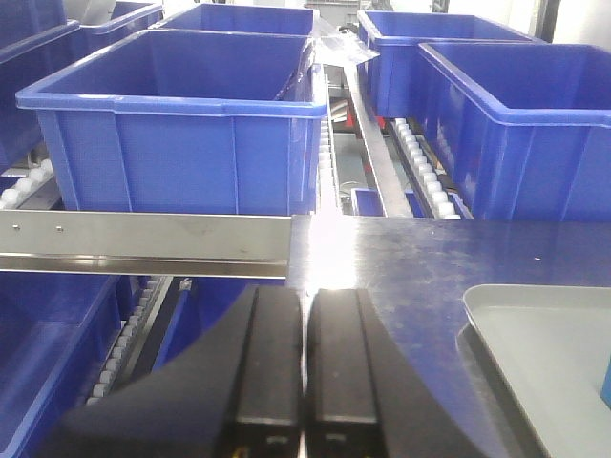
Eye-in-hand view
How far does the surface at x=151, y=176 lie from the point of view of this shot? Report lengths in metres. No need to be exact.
0.58 m
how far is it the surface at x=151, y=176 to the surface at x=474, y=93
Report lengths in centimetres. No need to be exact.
42 cm
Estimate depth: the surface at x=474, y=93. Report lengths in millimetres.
606 mm
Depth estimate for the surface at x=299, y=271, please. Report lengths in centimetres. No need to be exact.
45 cm
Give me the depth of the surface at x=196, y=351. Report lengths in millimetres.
88 mm
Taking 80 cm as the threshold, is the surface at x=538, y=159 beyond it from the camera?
No
